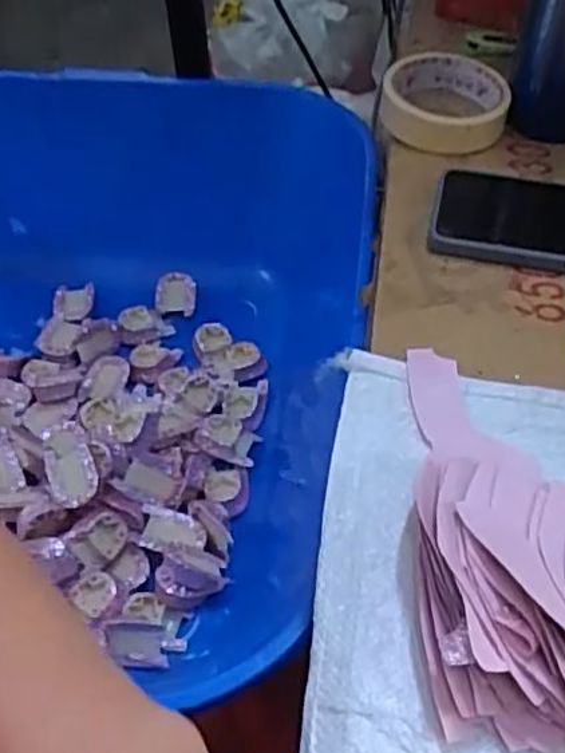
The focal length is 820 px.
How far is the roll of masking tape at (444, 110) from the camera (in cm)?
60.5
